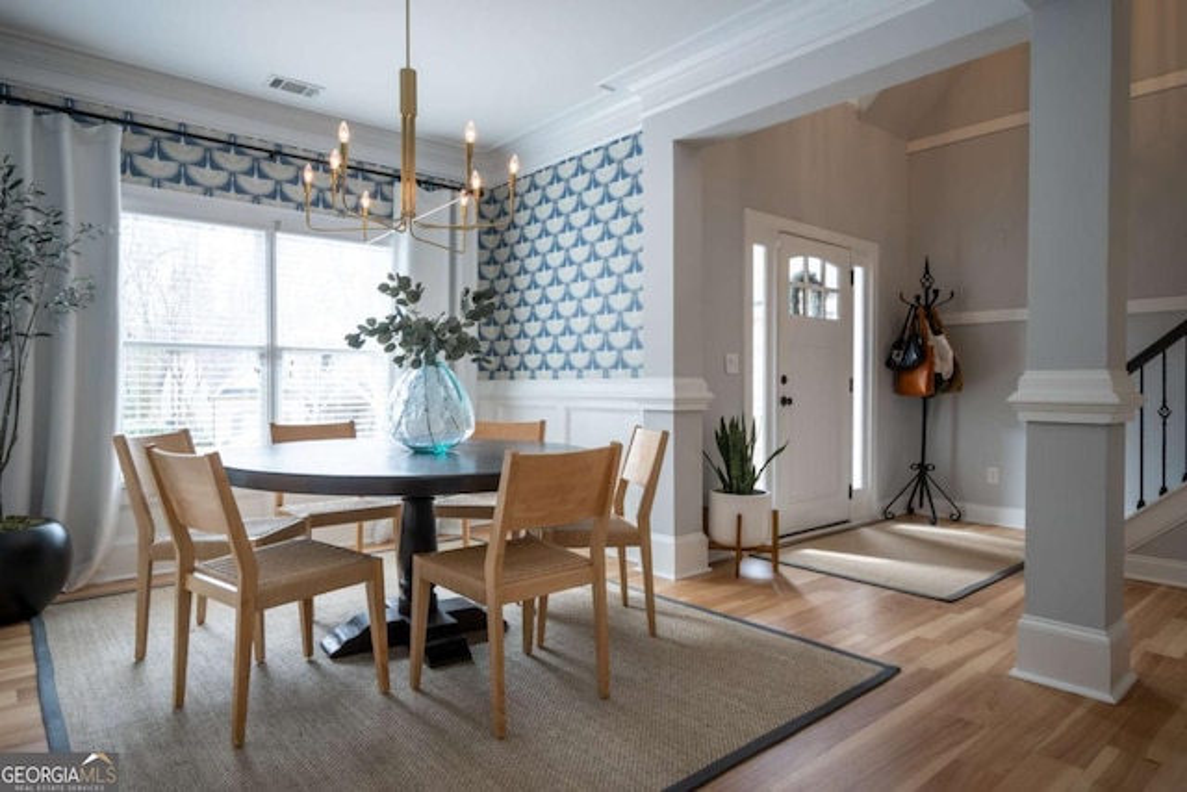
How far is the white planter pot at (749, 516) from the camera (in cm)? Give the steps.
Edges: (707, 519), (771, 519)
Real size ≈ 31.8 cm
Apparent size = 771 − 707 = 64 px
Focal length ≈ 710 px
Depth = focal length × real size ÷ apparent size = 710 × 31.8 ÷ 64 = 352.8 cm
